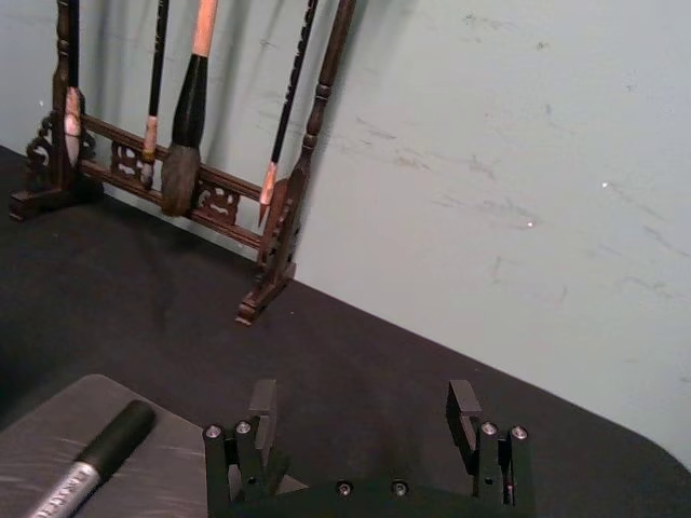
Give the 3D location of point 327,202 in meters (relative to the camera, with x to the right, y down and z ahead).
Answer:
(-0.015, -0.056, 0.419)

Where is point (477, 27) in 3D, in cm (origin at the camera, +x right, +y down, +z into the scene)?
(10.4, -17.8, 32.4)

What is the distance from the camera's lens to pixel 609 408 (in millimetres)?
397

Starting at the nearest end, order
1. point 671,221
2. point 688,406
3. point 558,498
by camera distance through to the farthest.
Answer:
1. point 558,498
2. point 671,221
3. point 688,406

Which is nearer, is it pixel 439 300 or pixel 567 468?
pixel 567 468

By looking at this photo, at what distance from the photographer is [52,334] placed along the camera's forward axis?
0.305 m

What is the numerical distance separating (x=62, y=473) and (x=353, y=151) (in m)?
0.315

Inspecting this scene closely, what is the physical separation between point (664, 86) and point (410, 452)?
318 mm

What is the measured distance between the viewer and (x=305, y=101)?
39.1 cm

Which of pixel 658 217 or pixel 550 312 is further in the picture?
pixel 550 312

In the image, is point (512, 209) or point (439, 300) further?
point (439, 300)

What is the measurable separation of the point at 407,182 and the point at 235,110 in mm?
182

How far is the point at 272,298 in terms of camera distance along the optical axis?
1.350 feet

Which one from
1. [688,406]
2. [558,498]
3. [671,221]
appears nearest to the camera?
[558,498]

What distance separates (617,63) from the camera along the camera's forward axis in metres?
0.304

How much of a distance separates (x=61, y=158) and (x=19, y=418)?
0.272 m

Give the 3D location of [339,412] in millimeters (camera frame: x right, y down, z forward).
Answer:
(-3, 115, 318)

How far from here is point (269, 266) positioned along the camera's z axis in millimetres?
374

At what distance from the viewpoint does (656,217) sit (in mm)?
331

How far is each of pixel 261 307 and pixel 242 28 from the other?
25.4cm

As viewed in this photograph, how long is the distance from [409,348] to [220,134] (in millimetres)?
284

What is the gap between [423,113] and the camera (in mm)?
360

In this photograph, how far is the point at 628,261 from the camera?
0.349 metres
